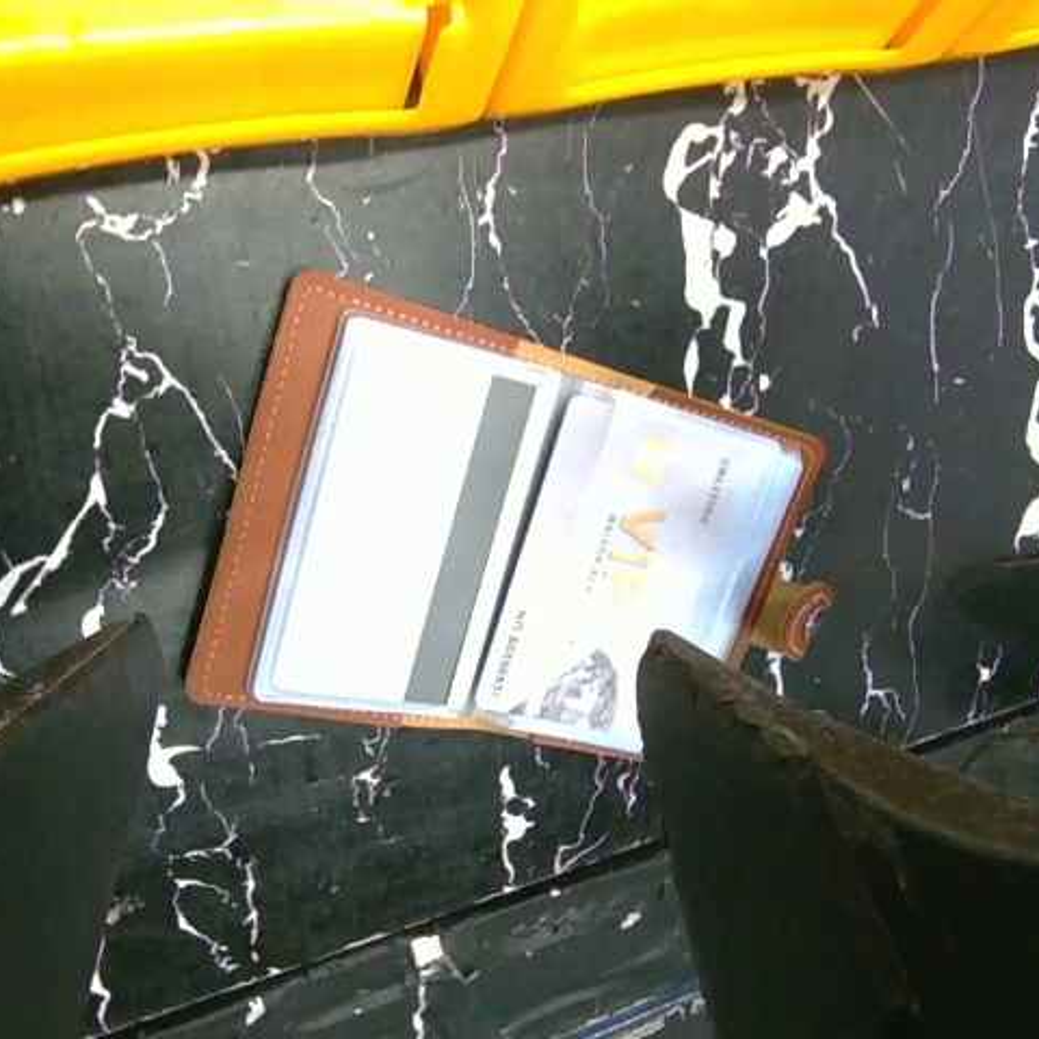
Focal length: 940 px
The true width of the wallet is 101 millimetres.
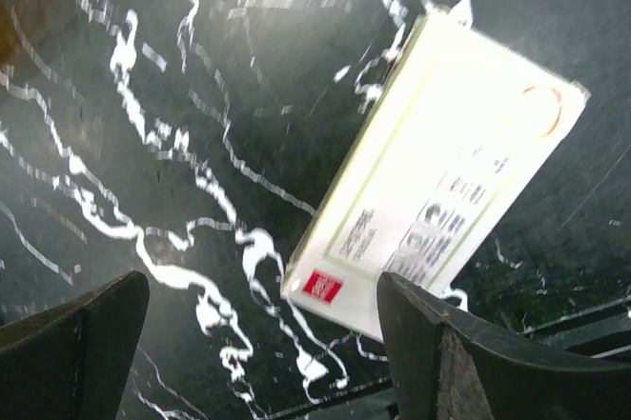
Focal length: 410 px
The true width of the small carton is 56 millimetres.
